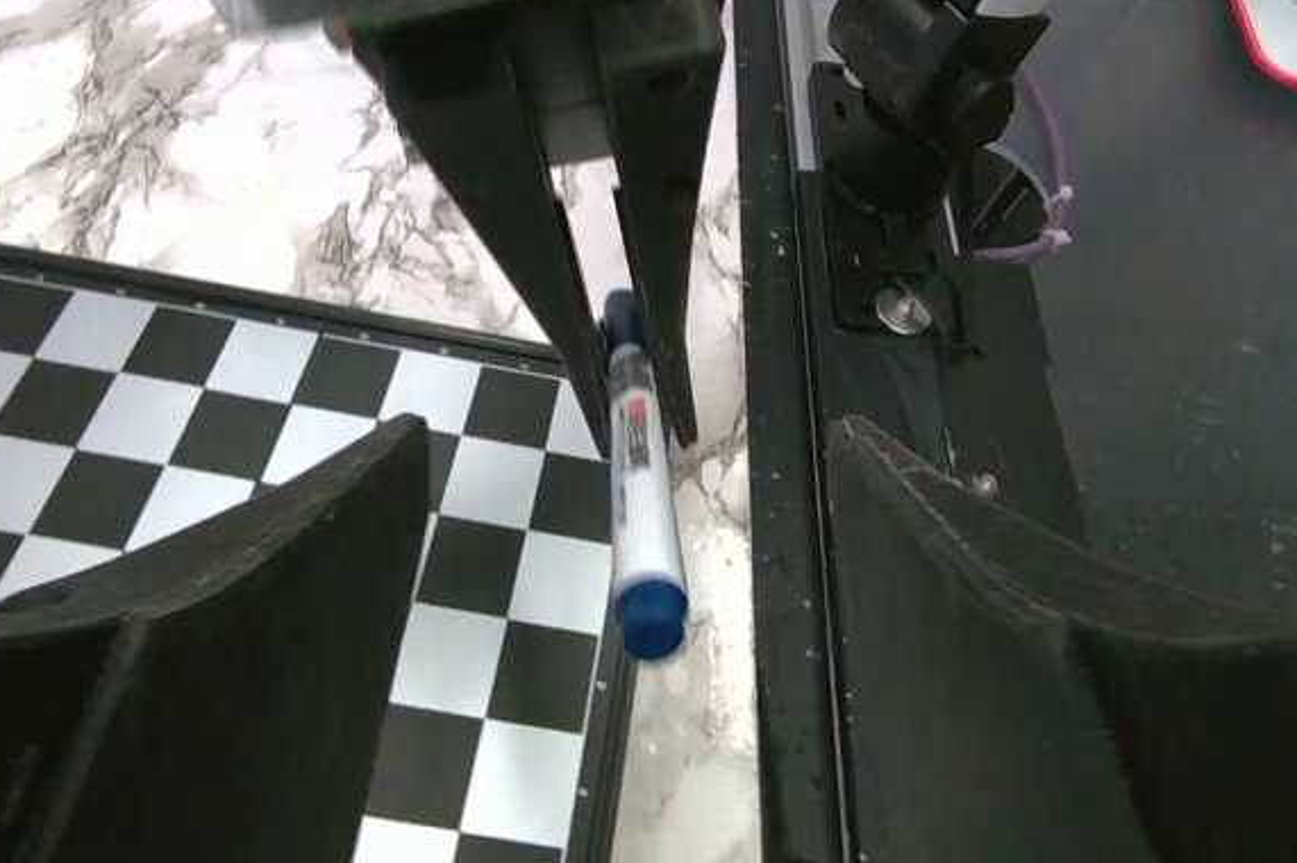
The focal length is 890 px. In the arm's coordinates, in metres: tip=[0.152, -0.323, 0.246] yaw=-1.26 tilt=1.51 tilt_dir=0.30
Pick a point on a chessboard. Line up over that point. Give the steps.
Chessboard: at (119, 407)
Where the gripper would land: (626, 459)
Gap right in the image ~ -0.193 m
Gap up in the image ~ 0.112 m
Image right, in the arm's axes = (cos(yaw), sin(yaw)) = (cos(-1.26), sin(-1.26)) = (0.306, -0.952)
Image up, in the arm's axes = (-sin(yaw), cos(yaw)) = (0.952, 0.306)
Move = gap right * image right + gap up * image up = -0.193 * (0.306, -0.952) + 0.112 * (0.952, 0.306) = (0.048, 0.218) m
New position = tip + move = (0.152, -0.323) + (0.048, 0.218) = (0.200, -0.105) m
Length of the move = sqrt(0.048**2 + 0.218**2) = 0.223 m
Lined up to begin with (within 0.02 m)? 0.223 >= 0.02, so no
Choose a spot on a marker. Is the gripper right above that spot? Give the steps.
Marker: at (648, 577)
Where the gripper would land: (626, 459)
Gap right in the image ~ 0.002 m
Gap up in the image ~ -0.029 m
Image right, in the arm's axes = (cos(yaw), sin(yaw)) = (cos(-1.26), sin(-1.26)) = (0.306, -0.952)
Image up, in the arm's axes = (-sin(yaw), cos(yaw)) = (0.952, 0.306)
Move = gap right * image right + gap up * image up = 0.002 * (0.306, -0.952) + (-0.029) * (0.952, 0.306) = (-0.027, -0.011) m
New position = tip + move = (0.152, -0.323) + (-0.027, -0.011) = (0.125, -0.334) m
Length of the move = sqrt((-0.027)**2 + (-0.011)**2) = 0.029 m
Lined up (within 0.02 m)? 0.029 >= 0.02, so no
